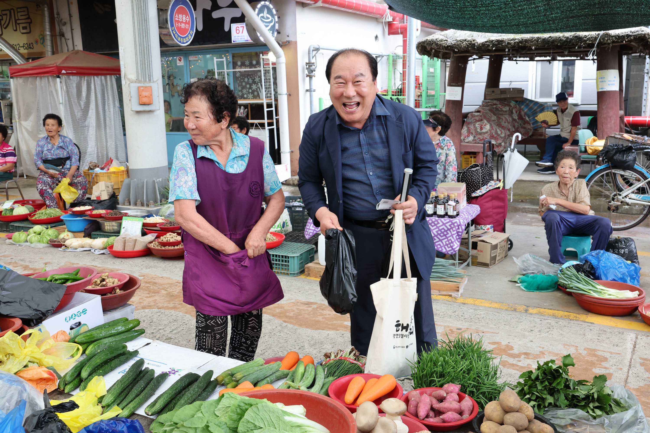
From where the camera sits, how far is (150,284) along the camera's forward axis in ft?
19.8

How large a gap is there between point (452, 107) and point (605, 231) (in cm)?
604

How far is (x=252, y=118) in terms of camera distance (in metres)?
12.2

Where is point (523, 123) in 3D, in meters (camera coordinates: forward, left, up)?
(14.06, -5.21, 2.45)

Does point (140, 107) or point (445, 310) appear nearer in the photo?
point (445, 310)

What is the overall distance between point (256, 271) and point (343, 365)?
78 cm

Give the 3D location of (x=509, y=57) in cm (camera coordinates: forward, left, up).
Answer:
(1284, -442, 382)

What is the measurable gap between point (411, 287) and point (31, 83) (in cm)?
1257

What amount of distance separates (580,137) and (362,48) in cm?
638

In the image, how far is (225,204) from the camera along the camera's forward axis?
9.96ft

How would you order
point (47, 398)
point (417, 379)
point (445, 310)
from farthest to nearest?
point (445, 310)
point (417, 379)
point (47, 398)

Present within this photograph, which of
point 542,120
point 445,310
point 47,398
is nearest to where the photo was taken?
point 47,398

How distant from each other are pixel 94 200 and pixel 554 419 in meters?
7.85

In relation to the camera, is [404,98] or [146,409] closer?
[146,409]

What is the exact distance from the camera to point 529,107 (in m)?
14.6

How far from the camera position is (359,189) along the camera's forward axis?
120 inches

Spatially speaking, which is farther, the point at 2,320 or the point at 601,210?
the point at 601,210

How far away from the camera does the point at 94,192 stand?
28.3ft

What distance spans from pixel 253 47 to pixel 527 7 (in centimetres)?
1011

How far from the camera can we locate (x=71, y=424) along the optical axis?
2.07 m

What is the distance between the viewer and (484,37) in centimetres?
1002

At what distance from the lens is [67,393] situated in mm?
2488

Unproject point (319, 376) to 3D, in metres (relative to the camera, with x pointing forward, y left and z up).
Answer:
(2.52, 0.03, -0.76)
